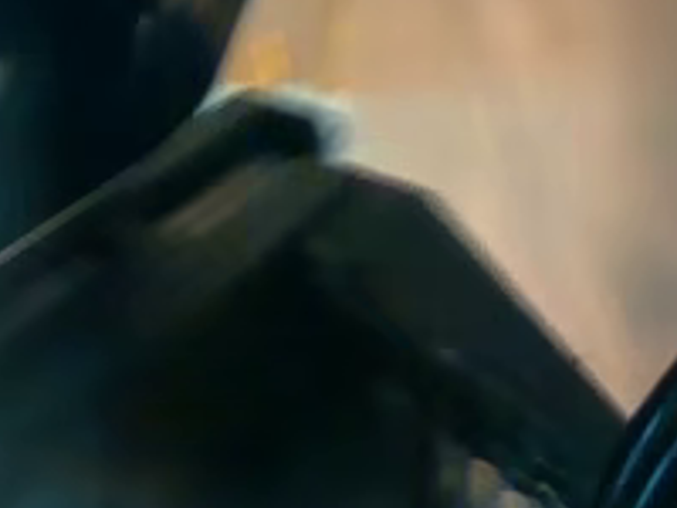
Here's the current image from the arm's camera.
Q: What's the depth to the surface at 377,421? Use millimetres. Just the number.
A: 130
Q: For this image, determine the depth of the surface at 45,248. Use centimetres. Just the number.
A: 13.3
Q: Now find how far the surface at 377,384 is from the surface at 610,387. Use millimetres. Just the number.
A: 188
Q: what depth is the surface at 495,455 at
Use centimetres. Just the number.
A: 11.9
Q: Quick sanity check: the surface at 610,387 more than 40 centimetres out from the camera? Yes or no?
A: No
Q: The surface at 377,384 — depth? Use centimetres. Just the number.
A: 12.8
